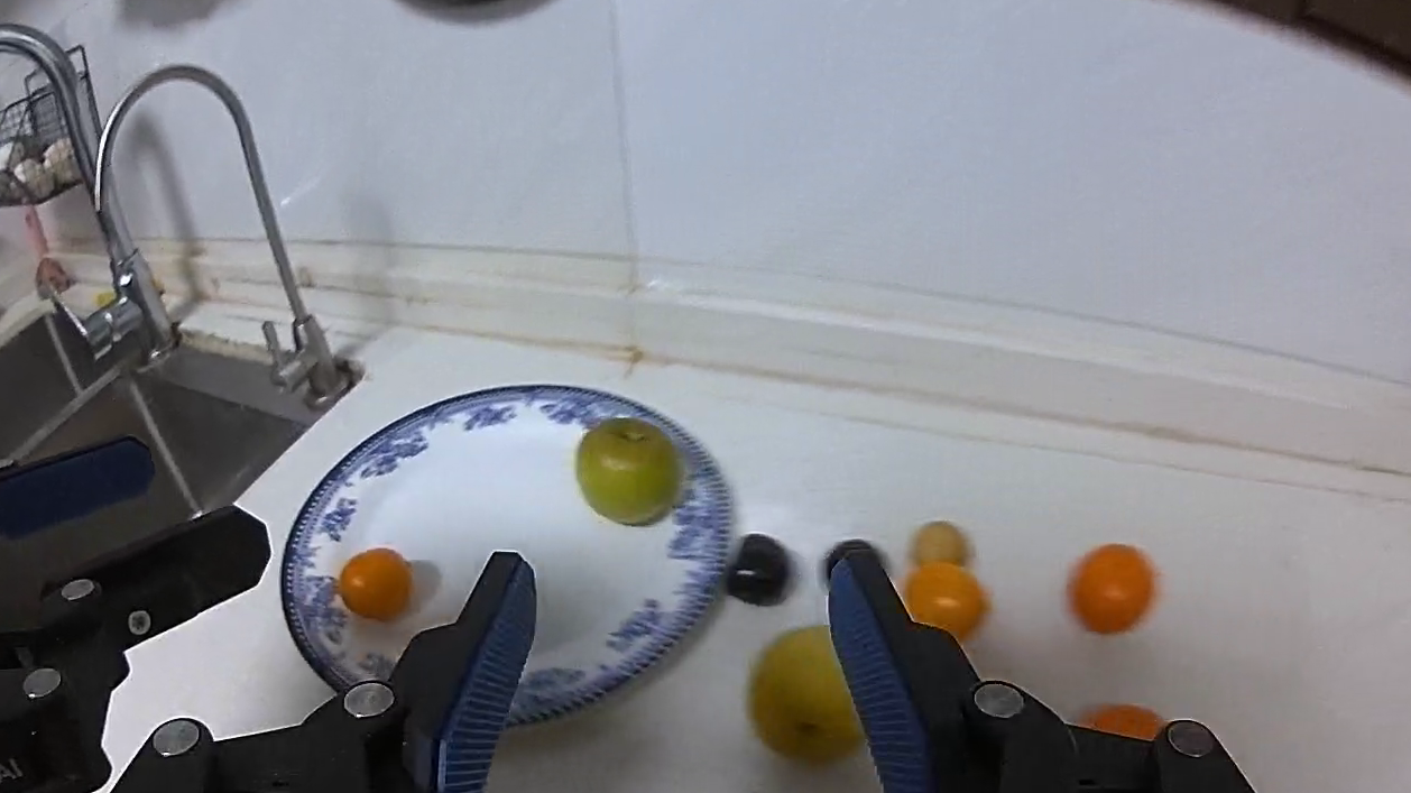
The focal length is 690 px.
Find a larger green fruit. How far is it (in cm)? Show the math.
Position in the image: (630, 471)
Edges: (575, 471), (682, 471)
Size in the image = 682 - 575 = 107 px
True size: about 4.8 cm
Depth = focal length * true size / size in the image = 690 * 4.8 / 107 = 31.0 cm
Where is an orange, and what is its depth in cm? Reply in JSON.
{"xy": [1110, 582], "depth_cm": 23.9}
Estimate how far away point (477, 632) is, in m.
0.091
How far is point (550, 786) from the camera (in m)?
0.219
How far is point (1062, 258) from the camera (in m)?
0.338
